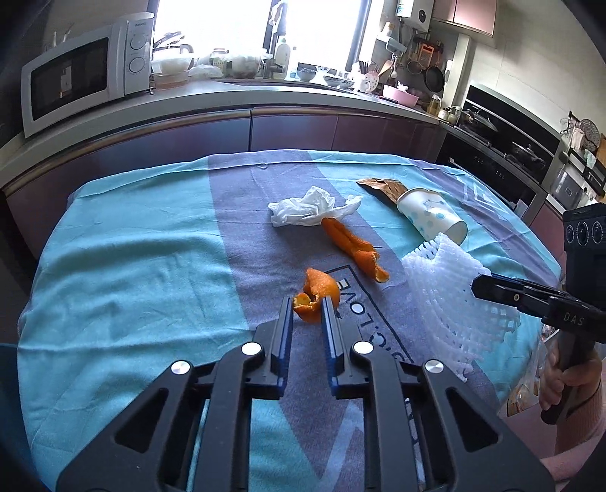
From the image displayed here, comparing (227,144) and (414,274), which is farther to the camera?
(227,144)

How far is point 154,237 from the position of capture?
0.19m

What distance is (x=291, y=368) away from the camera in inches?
5.52

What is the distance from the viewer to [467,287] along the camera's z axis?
0.480ft

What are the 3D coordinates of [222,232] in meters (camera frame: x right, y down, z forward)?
(-0.082, -0.012, 0.221)

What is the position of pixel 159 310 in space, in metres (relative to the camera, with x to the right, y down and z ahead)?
(-0.111, 0.050, 0.147)

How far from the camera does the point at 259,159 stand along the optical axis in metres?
0.34

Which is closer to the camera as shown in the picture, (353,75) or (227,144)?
(227,144)

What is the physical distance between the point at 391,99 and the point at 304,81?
509 millimetres

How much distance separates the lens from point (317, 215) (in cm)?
22.9

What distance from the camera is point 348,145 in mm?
858

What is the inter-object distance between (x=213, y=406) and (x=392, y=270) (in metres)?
0.21

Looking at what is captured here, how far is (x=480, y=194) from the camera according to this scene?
1.573ft

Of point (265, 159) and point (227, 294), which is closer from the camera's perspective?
point (227, 294)

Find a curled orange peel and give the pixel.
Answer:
(316, 295)

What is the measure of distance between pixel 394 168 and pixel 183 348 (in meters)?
0.45

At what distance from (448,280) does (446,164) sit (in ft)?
5.26

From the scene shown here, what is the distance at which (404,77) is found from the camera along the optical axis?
1.42 metres
